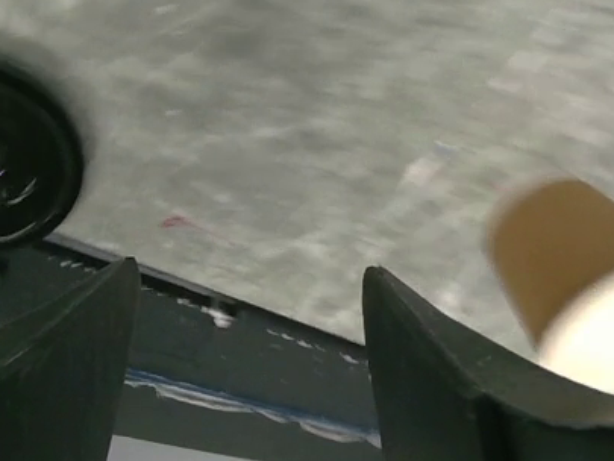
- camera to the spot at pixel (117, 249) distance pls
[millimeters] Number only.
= 287
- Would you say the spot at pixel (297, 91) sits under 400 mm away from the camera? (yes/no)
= Yes.
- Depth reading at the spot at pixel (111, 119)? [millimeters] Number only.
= 242
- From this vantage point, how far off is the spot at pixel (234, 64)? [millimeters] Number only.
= 240
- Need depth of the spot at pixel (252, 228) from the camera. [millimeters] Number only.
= 299
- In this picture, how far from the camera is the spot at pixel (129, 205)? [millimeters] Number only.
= 272
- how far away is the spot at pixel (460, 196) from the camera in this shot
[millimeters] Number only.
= 320
